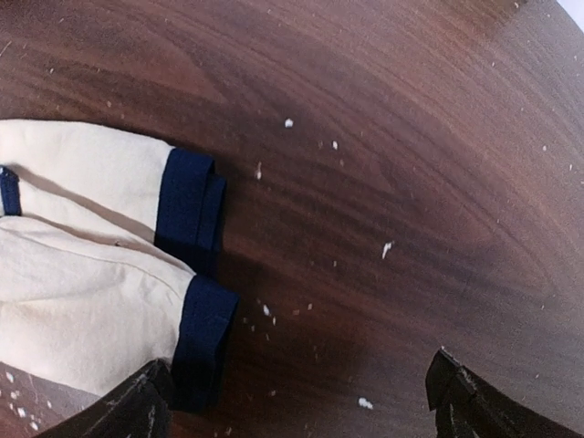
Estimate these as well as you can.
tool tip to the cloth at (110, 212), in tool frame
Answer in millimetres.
67 mm left, then 50 mm up, then 25 mm forward.
